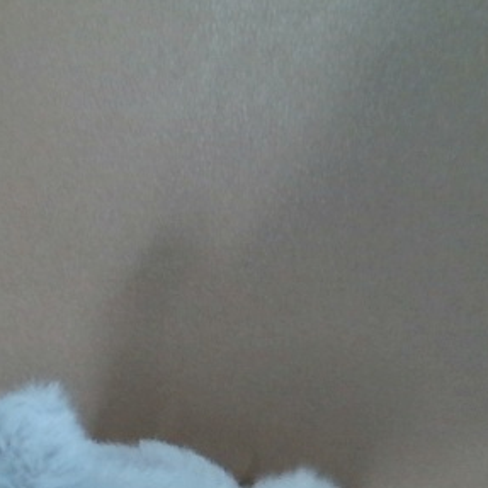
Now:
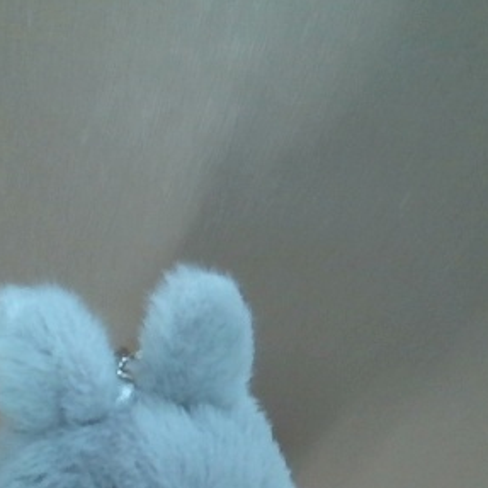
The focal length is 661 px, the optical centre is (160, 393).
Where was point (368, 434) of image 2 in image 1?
[484, 292]
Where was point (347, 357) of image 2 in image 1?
[452, 198]
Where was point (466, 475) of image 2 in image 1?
out of view
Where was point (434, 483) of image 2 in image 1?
out of view
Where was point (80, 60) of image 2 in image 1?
out of view
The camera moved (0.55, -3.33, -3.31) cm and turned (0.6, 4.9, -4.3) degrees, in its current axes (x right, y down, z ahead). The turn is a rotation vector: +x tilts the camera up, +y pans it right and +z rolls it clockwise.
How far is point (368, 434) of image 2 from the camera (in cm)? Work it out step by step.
Same point in image 1: (484, 292)
Lens distortion: small
Corrected for the turn = (484, 292) rotated by (-0.6, -4.9, 4.3) degrees = (422, 324)
Parallax in y = 324 - 434 = -110 px
Pixels from centre = 324 - 393 = -69 px
Depth = (focal length * move down - pixels from centre * move ahead) / parallax = (661 * (-3.33) - (-69) * (-3.31)) / (-110) = (-2201.13 - 228.39) / (-110) = -2429.52 / (-110) = 22.1 cm
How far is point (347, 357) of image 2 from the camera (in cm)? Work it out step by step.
Same point in image 1: (452, 198)
Lens distortion: small
Corrected for the turn = (452, 198) rotated by (-0.6, -4.9, 4.3) degrees = (399, 231)
Parallax in y = 231 - 357 = -126 px
Pixels from centre = 231 - 393 = -162 px
Depth = (focal length * move down - pixels from centre * move ahead) / parallax = (661 * (-3.33) - (-162) * (-3.31)) / (-126) = (-2201.13 - 536.22) / (-126) = -2737.35 / (-126) = 21.7 cm
